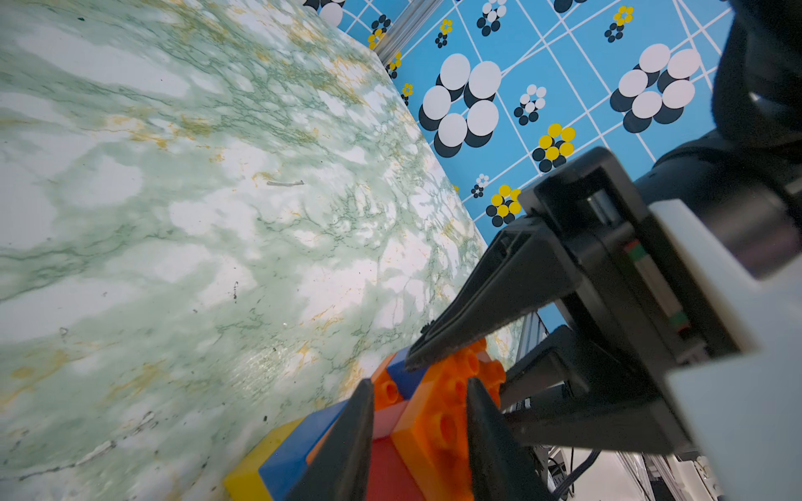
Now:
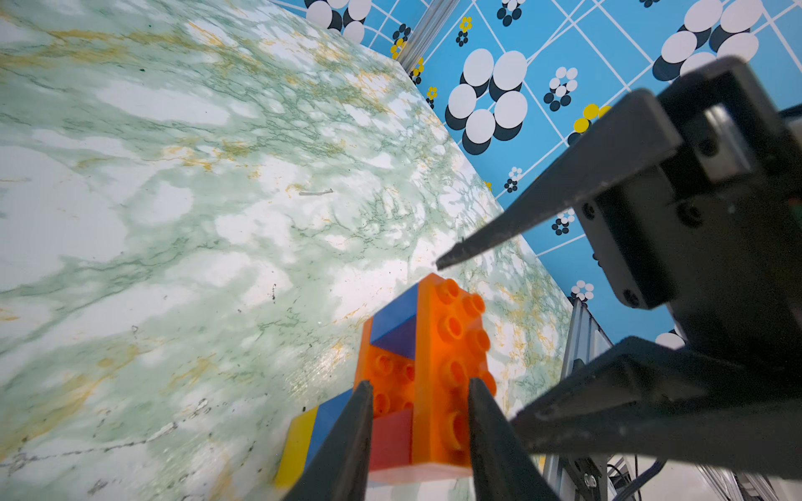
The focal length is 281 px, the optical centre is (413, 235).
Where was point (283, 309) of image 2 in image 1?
[246, 309]
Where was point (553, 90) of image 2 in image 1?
[523, 105]
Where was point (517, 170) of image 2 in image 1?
[484, 177]
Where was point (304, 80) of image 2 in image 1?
[276, 58]
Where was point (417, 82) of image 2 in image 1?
[393, 76]
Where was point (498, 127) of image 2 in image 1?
[469, 133]
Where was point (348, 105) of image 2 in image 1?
[322, 91]
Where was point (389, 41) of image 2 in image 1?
[367, 30]
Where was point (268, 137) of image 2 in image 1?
[234, 118]
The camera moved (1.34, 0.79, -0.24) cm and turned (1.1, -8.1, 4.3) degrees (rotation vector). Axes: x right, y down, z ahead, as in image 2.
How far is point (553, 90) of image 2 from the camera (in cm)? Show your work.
In image 1: (523, 105)
Lens distortion: small, but non-square pixels can throw off triangulation
Depth ≈ 62.5 cm
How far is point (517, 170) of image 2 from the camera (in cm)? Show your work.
In image 1: (484, 177)
Lens distortion: small
With the camera's turn undone = (484, 177) rotated by (-1.1, 8.1, -4.3) degrees = (523, 173)
Parallax in x = 523 − 517 = 6 px, too small to triangulate
Depth ≈ 69.8 cm
